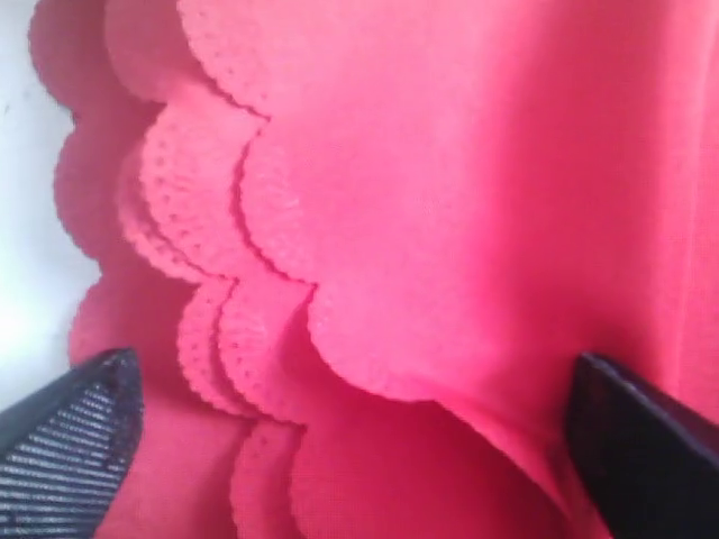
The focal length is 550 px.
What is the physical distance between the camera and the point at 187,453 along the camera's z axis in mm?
117

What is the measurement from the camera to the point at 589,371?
0.11m

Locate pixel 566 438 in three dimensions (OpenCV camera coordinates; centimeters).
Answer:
(4.5, 4.2, 12.0)

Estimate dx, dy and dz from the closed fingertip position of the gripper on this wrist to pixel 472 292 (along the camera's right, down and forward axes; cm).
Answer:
(2.3, -2.1, 0.1)

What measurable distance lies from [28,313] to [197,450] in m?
0.06

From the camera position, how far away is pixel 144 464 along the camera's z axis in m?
0.12

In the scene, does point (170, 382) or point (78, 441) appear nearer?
point (78, 441)

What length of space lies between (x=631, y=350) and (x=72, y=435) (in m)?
0.10

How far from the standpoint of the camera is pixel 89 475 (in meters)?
0.10

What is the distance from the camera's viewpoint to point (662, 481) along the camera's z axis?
88mm

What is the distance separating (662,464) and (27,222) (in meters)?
0.14

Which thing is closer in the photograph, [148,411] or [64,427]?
[64,427]

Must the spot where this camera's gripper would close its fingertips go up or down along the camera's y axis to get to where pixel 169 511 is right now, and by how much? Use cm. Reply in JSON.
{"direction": "down", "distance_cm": 2.4}

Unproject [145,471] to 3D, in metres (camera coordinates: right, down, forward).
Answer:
(-0.044, 0.047, 0.116)

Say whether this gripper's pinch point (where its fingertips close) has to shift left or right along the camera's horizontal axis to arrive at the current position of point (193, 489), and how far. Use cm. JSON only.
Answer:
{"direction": "left", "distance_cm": 3.6}

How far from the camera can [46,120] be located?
13.6 cm

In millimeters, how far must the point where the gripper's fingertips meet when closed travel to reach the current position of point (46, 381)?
76

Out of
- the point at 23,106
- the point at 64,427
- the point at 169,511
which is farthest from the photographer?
the point at 23,106

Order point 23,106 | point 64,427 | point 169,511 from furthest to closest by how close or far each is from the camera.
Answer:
point 23,106
point 169,511
point 64,427

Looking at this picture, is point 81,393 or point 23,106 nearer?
point 81,393

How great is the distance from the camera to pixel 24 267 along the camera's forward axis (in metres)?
0.14

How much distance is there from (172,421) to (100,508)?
2.0cm

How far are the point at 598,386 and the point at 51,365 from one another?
121 millimetres

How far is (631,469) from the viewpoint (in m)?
0.10

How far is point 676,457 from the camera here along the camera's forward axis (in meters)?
0.09

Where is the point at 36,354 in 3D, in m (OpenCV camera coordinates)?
(-0.076, 0.026, 0.133)

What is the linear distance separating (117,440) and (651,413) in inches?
3.79
